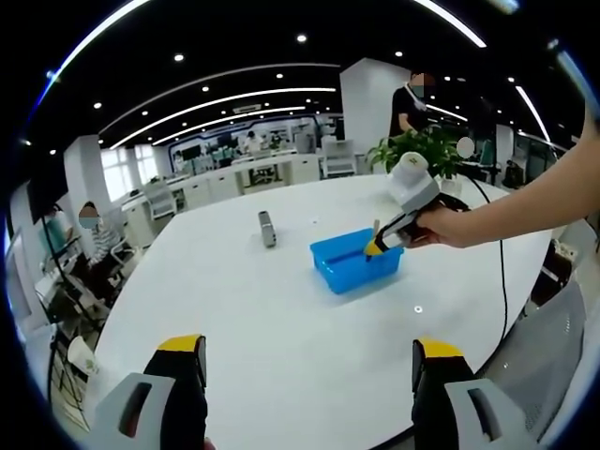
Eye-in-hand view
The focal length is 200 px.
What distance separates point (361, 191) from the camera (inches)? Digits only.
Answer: 35.9
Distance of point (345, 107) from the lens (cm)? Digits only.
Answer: 316.6
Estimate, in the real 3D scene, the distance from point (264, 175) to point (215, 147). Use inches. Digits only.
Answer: 66.2
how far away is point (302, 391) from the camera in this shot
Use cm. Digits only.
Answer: 20.8
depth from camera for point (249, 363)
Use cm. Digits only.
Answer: 24.7
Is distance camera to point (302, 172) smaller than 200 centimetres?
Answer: no
